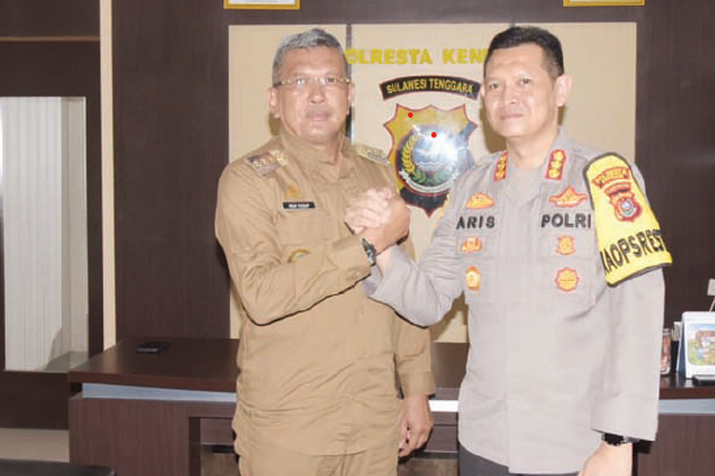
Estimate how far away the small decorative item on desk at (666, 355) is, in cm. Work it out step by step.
Opposite edges: (666, 328), (665, 375)
Actual size ≈ 15.9 cm
Size in pixels = √((666 - 665)² + (375 - 328)²) = 47 px
Focal length ≈ 750 px
Distance = focal length × actual size / size in pixels = 750 × 15.9 / 47 = 253.7 cm
